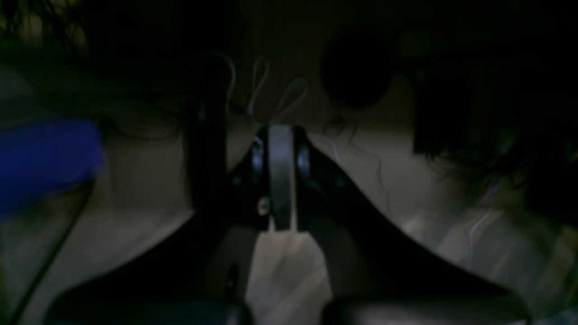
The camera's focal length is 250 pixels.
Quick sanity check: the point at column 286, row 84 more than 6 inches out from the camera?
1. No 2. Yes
2.
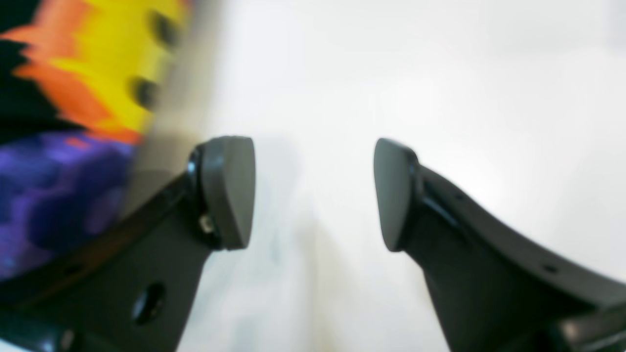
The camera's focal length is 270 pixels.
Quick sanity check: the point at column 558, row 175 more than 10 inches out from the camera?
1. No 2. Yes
1.
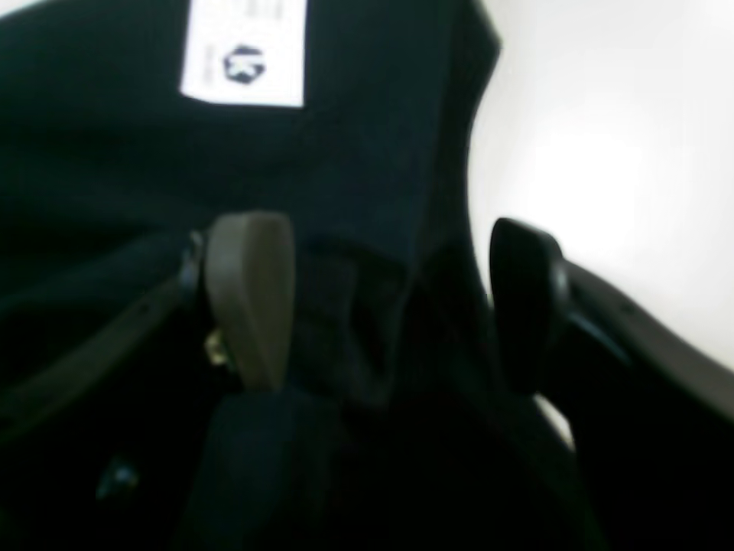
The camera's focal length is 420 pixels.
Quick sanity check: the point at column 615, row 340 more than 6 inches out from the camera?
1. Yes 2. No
2.
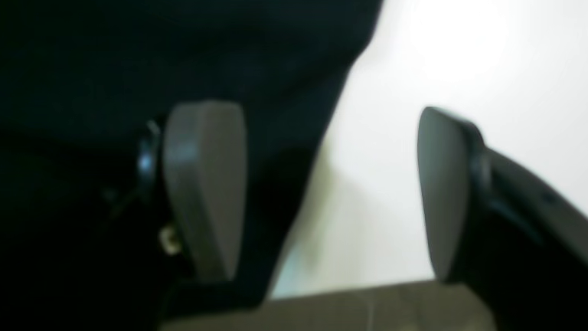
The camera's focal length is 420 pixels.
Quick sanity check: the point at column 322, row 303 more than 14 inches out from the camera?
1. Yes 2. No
2.
